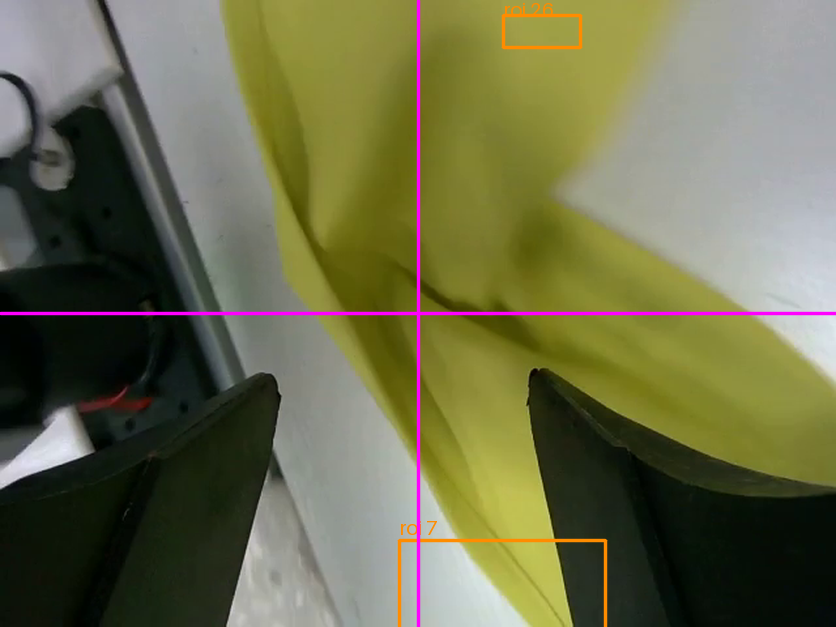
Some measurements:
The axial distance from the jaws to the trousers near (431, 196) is 74mm.
